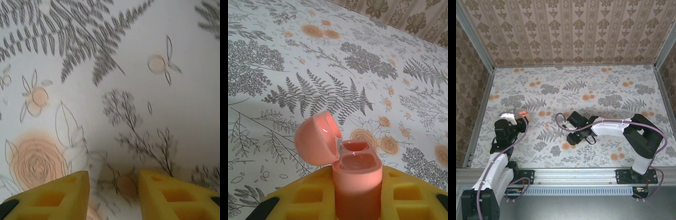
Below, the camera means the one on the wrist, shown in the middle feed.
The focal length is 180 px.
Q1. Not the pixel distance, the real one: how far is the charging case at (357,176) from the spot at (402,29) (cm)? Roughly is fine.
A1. 60 cm

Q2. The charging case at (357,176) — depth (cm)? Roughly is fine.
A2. 6 cm

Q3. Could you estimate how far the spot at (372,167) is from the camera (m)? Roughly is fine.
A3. 0.07 m

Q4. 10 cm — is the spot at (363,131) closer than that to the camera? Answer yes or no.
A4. no

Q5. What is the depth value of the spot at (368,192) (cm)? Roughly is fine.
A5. 7 cm

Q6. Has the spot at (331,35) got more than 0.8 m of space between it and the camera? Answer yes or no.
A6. no

